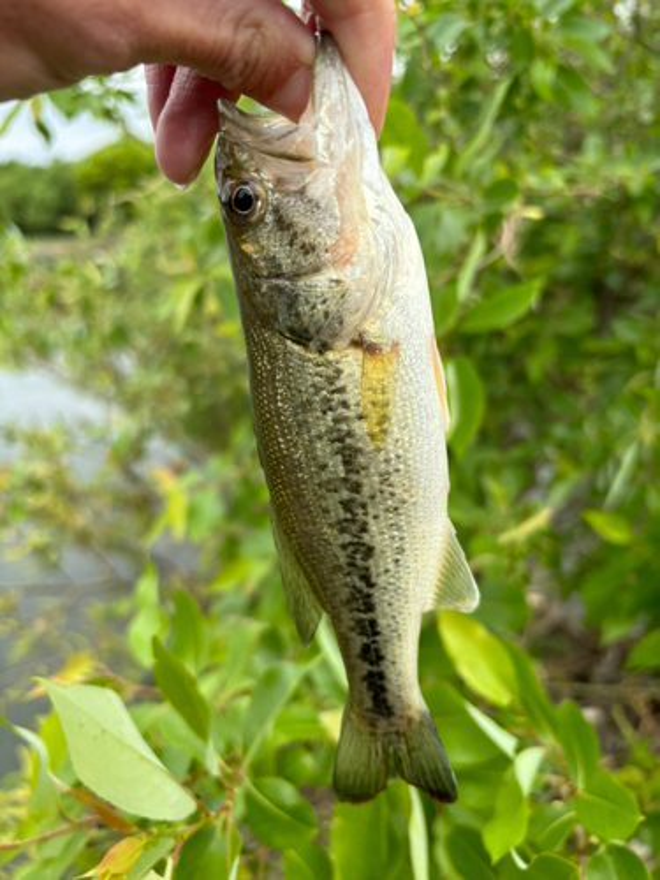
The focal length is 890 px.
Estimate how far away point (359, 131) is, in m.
0.326
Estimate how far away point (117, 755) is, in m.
0.288
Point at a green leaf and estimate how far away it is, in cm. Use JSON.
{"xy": [117, 754], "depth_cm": 28.8}
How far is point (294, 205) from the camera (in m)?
0.344
